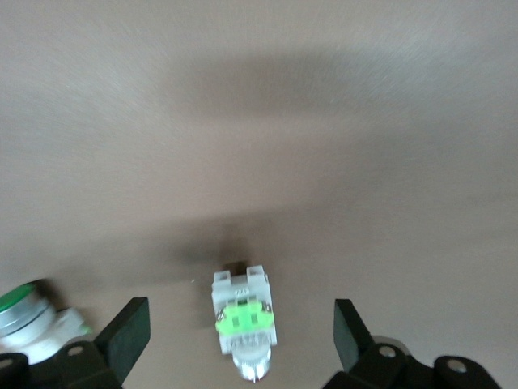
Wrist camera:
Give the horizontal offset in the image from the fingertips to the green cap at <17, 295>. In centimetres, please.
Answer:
13.7 cm to the left
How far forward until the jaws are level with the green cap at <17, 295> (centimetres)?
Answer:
about 2.3 cm
